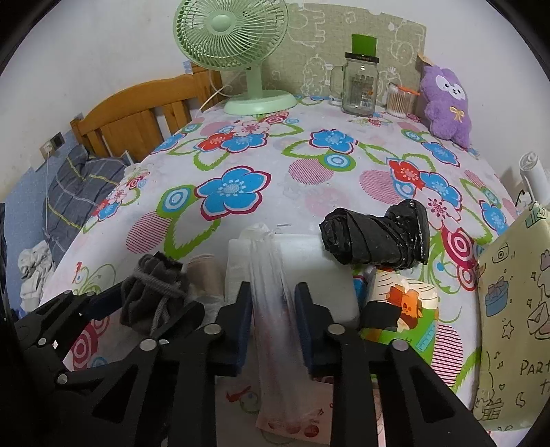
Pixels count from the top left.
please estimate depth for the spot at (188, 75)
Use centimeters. roughly 46 cm
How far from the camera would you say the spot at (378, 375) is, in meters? roughly 0.06 m
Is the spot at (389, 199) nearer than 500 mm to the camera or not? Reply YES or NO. YES
